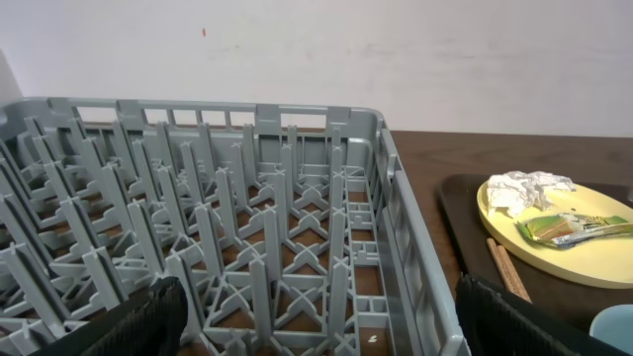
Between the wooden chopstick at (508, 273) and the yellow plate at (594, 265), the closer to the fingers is the wooden chopstick.
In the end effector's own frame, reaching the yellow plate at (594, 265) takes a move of 0.278 m to the right, 0.147 m down and 0.179 m forward.
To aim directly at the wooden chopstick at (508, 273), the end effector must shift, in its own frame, down.
